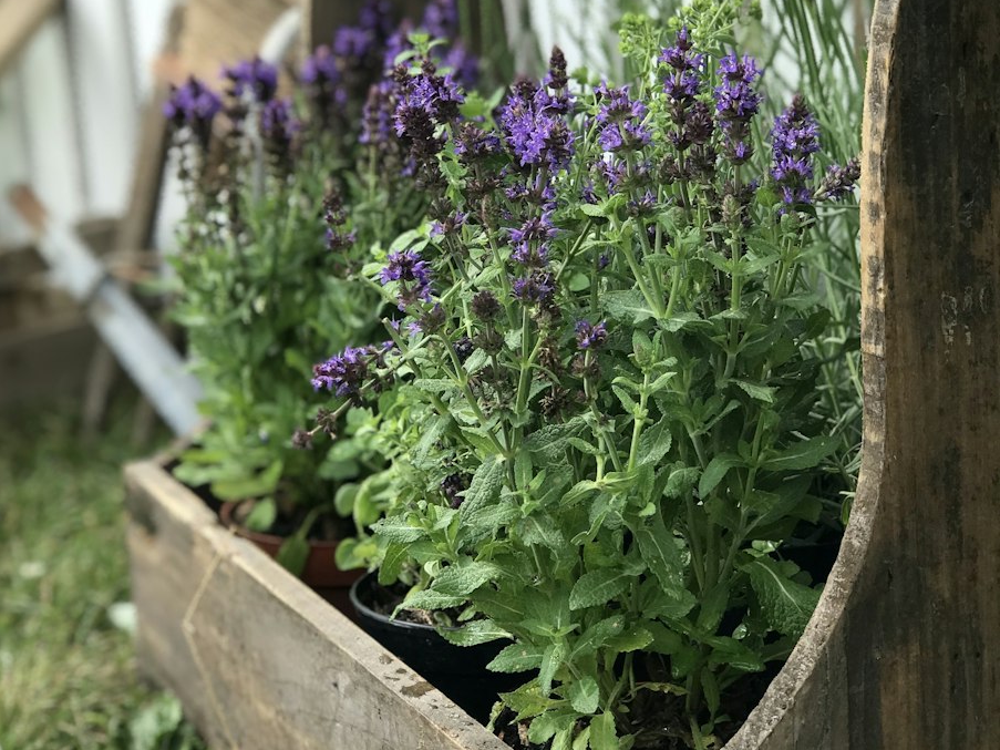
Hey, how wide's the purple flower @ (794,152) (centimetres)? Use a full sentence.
The span of the purple flower @ (794,152) from edge to edge is 2.5 centimetres.

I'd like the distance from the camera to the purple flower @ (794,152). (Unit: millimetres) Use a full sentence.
Seen from the camera, the purple flower @ (794,152) lies at a depth of 1319 millimetres.

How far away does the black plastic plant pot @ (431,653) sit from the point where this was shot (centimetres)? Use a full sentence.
Relative to the camera, the black plastic plant pot @ (431,653) sits at a depth of 143.9 centimetres.

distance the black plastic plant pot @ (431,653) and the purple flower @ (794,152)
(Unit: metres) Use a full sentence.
A string stretched from the black plastic plant pot @ (431,653) to the purple flower @ (794,152) would measure 0.386 metres.

